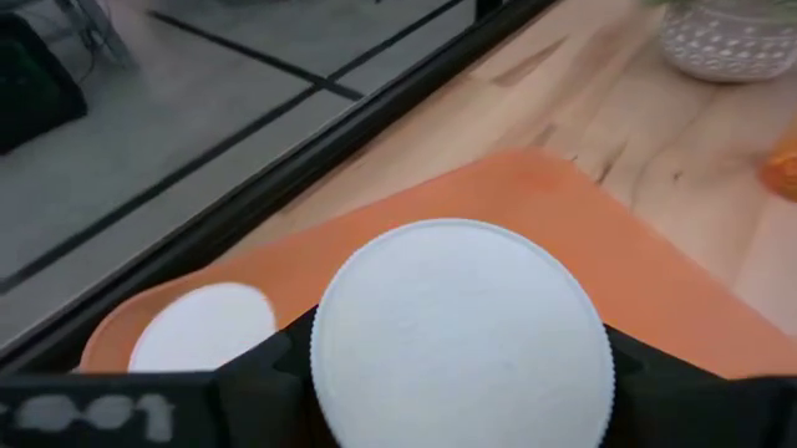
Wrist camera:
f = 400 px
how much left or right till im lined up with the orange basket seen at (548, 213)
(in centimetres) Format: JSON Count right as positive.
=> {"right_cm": 4.8}
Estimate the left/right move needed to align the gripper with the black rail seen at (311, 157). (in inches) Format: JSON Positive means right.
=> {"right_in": -2.8}
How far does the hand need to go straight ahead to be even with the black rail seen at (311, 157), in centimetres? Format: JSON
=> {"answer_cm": 17.3}
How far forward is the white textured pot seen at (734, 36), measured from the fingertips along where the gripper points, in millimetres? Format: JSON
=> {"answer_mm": 194}
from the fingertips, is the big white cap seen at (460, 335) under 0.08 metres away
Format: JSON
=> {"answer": true}
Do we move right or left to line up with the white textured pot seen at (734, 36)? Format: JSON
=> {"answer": "right"}
